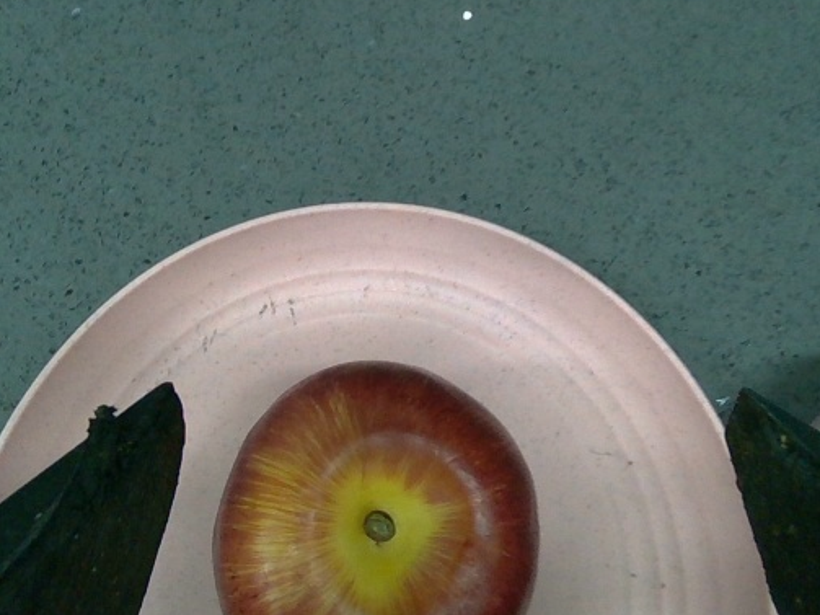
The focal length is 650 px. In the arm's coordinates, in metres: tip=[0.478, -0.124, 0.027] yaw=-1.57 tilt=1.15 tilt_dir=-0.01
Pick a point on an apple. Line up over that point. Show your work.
Apple: pixel (377, 535)
Spot straight below the gripper: (426, 501)
Offset right in the picture ~ -0.011 m
Offset up in the picture ~ -0.007 m
Picture right, in the arm's axes = (cos(yaw), sin(yaw)) = (cos(-1.57), sin(-1.57)) = (0.001, -1.000)
Picture up, in the arm's axes = (-sin(yaw), cos(yaw)) = (1.000, 0.001)
Move = offset right * picture right + offset up * picture up = -0.011 * (0.001, -1.000) + (-0.007) * (1.000, 0.001) = (-0.007, 0.011) m
Target = tip + move = (0.478, -0.124) + (-0.007, 0.011) = (0.471, -0.113) m
Distance to move = sqrt((-0.007)**2 + 0.011**2) = 0.013 m
Lined up before the move (within 0.02 m)? 0.013 < 0.02, so yes
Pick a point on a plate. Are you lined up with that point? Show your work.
Plate: pixel (652, 584)
Spot straight below the gripper: (426, 501)
Offset right in the picture ~ 0.076 m
Offset up in the picture ~ -0.001 m
Picture right, in the arm's axes = (cos(yaw), sin(yaw)) = (cos(-1.57), sin(-1.57)) = (0.001, -1.000)
Picture up, in the arm's axes = (-sin(yaw), cos(yaw)) = (1.000, 0.001)
Move = offset right * picture right + offset up * picture up = 0.076 * (0.001, -1.000) + (-0.001) * (1.000, 0.001) = (-0.001, -0.076) m
Target = tip + move = (0.478, -0.124) + (-0.001, -0.076) = (0.477, -0.200) m
Distance to move = sqrt((-0.001)**2 + (-0.076)**2) = 0.076 m
Lined up (within 0.02 m)? 0.076 >= 0.02, so no
